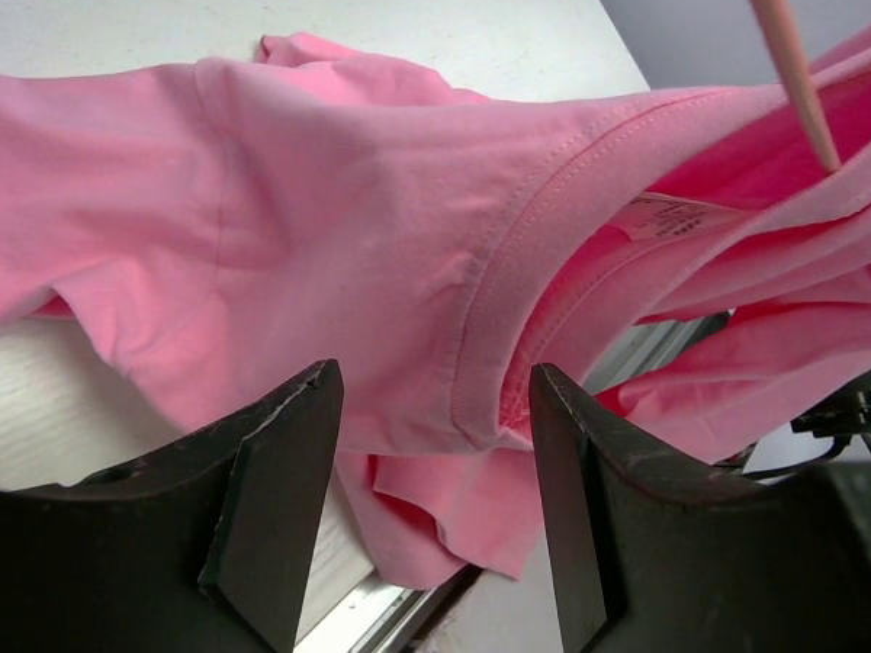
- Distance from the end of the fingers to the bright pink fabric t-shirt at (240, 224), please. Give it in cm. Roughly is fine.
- Estimated at 12 cm.
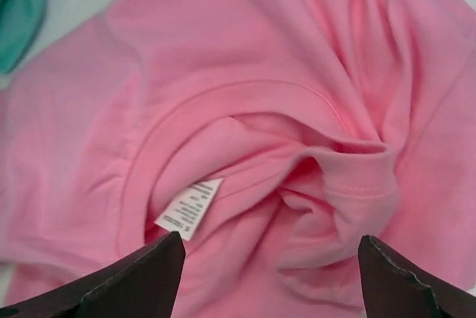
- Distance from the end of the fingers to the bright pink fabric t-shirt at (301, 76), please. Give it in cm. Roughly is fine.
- Estimated at 11 cm.
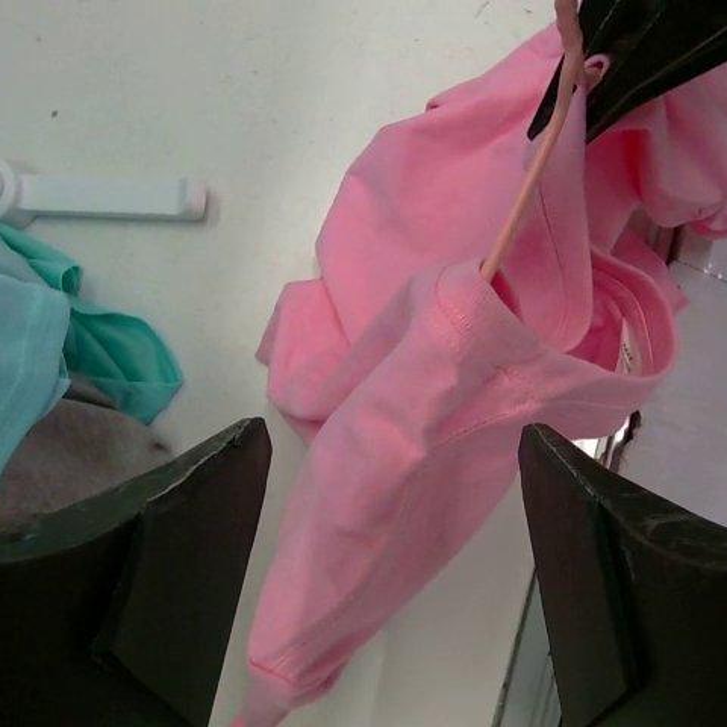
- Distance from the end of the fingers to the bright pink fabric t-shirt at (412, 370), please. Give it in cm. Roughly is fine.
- Estimated at 4 cm.
